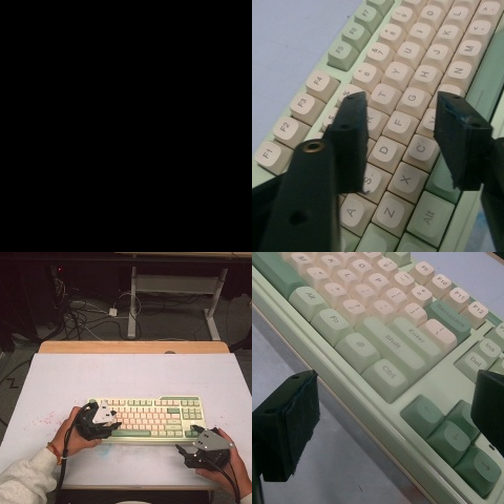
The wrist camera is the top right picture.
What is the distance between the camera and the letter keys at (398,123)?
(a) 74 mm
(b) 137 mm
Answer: (b)
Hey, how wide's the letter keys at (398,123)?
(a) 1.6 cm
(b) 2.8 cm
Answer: (a)
